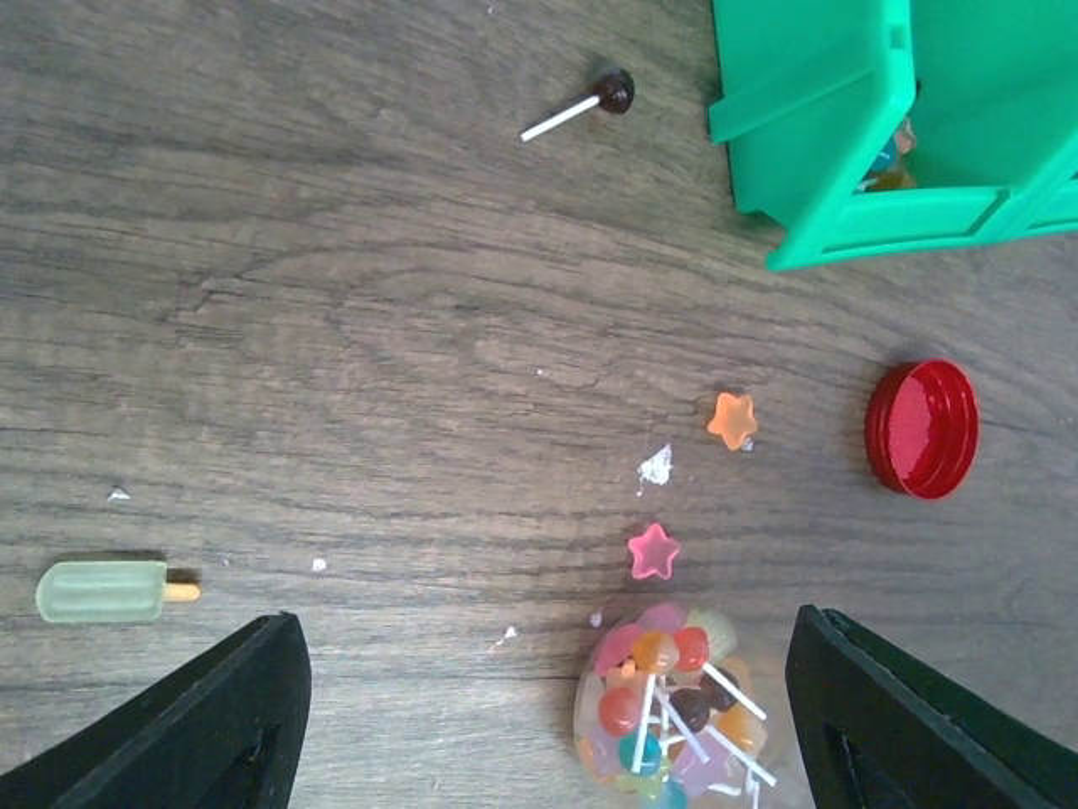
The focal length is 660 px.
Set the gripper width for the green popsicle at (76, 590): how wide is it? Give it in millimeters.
About 15 mm.
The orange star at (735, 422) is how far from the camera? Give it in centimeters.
About 25.4 cm from the camera.
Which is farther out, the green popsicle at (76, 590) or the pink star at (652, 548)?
the pink star
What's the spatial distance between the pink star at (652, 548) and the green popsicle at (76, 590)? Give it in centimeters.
approx 17.5 cm
